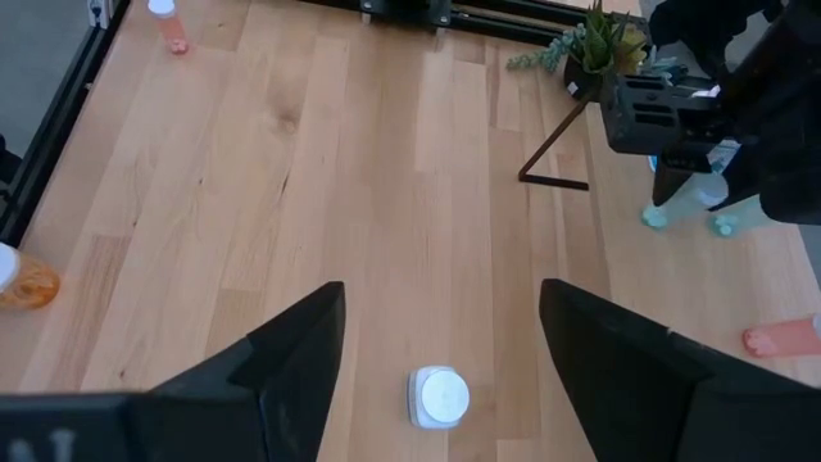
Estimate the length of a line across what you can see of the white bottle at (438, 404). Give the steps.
Physical size ~ 4.9 cm
Edges: (438, 366), (438, 430)
Apparent size = 430 - 366 = 64 px
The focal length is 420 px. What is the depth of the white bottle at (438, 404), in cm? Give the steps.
Depth = focal length * physical size / apparent size = 420 * 4.9 / 64 = 32.2 cm
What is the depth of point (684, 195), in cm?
30.1
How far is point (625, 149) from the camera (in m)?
0.241
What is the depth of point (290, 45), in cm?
54.5
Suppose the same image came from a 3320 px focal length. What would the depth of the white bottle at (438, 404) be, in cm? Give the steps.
Depth = focal length * physical size / apparent size = 3320 * 4.9 / 64 = 254.2 cm
